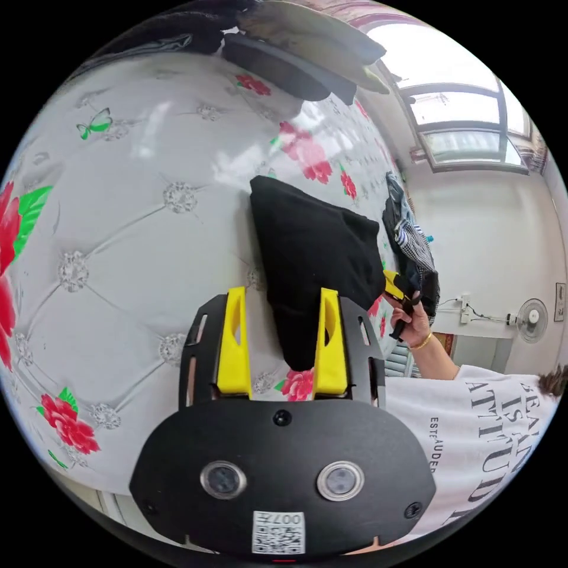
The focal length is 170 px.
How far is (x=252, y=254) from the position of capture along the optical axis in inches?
7.41

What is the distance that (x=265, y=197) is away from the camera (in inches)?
6.49

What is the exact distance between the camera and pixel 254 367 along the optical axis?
178 millimetres

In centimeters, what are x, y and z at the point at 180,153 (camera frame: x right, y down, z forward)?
(-11.4, -14.6, 12.3)

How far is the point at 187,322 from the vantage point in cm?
13.9

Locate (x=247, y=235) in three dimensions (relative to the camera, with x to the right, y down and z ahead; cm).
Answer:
(-4.6, -6.2, 18.8)

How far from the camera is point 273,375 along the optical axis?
19.5cm

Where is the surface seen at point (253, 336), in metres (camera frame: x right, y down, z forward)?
(-0.036, 0.053, 0.179)

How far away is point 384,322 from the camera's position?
1.798 ft

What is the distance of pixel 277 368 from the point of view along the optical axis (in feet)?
0.65

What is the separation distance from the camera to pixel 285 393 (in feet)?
0.68

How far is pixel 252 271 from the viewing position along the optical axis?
0.605 ft
